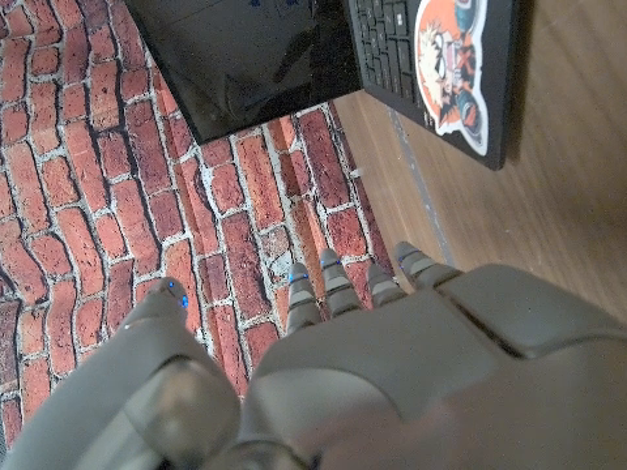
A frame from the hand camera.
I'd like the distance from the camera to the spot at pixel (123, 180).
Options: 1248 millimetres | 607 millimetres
607 millimetres
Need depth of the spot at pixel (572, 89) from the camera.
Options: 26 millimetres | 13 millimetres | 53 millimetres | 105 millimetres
105 millimetres
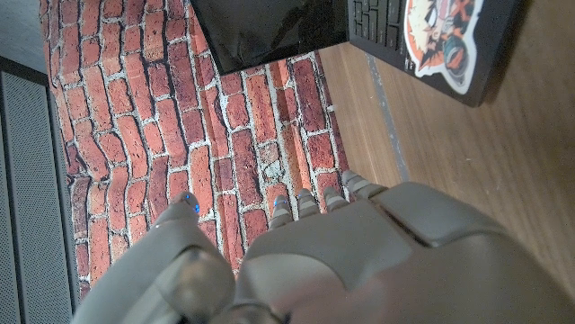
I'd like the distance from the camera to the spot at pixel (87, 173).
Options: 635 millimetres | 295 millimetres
635 millimetres
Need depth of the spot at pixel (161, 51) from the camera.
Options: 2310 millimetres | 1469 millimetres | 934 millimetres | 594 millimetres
594 millimetres
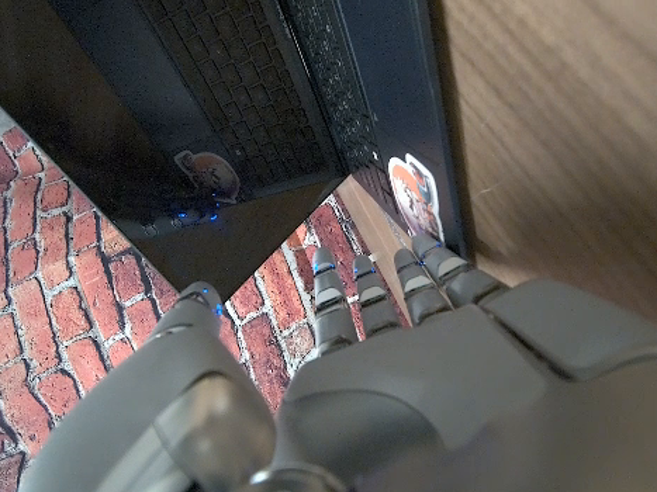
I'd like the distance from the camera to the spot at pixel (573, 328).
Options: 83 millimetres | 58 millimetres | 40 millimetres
58 millimetres
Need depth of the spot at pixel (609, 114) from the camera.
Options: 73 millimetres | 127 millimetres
73 millimetres
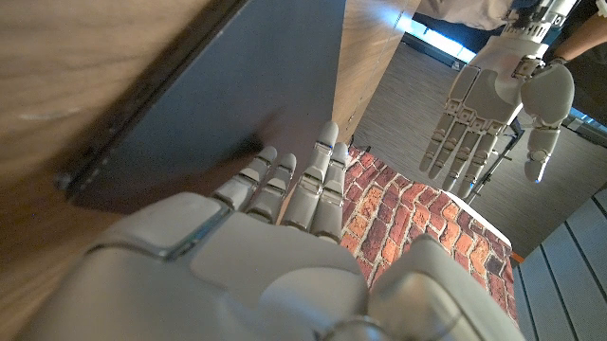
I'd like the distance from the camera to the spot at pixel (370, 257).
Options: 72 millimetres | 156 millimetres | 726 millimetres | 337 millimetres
726 millimetres
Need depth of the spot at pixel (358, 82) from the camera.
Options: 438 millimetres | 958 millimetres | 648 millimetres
438 millimetres
